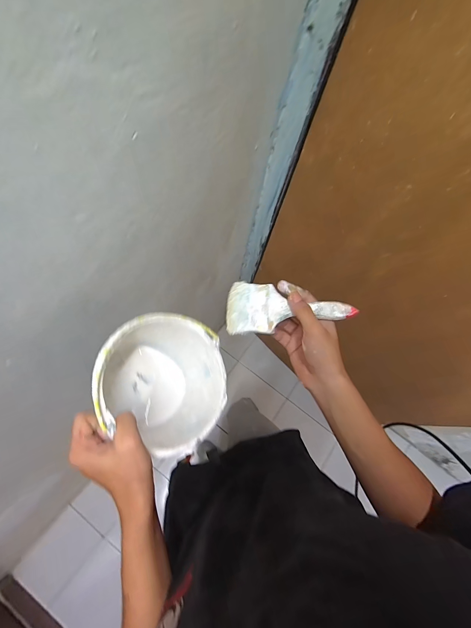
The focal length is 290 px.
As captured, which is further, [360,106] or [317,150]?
[317,150]

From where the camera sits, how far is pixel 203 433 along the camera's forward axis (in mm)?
392

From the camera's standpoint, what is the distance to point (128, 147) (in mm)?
293

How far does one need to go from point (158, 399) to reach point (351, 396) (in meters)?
0.305

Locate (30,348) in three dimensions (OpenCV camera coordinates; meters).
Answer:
(-0.264, 0.044, 0.371)

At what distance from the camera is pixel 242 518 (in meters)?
0.301

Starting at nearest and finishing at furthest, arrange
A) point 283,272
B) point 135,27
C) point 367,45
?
1. point 135,27
2. point 367,45
3. point 283,272

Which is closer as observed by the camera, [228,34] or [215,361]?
[228,34]

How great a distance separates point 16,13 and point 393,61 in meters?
0.425

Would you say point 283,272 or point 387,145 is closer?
point 387,145

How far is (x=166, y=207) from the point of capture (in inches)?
16.33

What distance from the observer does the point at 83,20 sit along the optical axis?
0.198m

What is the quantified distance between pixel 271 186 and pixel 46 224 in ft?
1.770

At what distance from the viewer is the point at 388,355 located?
77.3 centimetres

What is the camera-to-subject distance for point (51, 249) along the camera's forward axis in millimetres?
294

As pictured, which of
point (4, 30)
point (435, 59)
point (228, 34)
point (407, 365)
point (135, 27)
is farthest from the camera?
point (407, 365)

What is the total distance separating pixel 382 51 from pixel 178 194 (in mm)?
327

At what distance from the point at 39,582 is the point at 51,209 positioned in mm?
1512

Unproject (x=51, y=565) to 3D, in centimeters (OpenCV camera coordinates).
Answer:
(-71.9, 98.2, 112.4)

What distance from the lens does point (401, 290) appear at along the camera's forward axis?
0.619 metres

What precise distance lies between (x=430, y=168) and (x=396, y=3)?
199 mm

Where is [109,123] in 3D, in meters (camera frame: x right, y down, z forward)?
(-0.113, -0.171, 0.259)

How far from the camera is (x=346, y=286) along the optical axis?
736 millimetres
